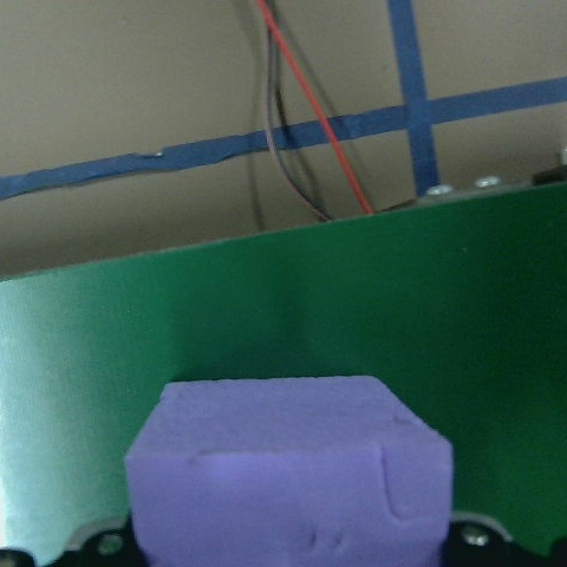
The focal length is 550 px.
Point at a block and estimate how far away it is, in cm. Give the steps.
Position in the image: (289, 474)
Opposite edges: (126, 471), (453, 471)
Size in pixels = 453 − 126 = 327 px
True size ≈ 6.7 cm
Distance from the camera = focal length × true size / size in pixels = 550 × 6.7 / 327 = 11.3 cm
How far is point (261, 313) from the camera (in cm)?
16.5
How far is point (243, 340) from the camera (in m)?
0.165
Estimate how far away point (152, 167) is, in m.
0.229
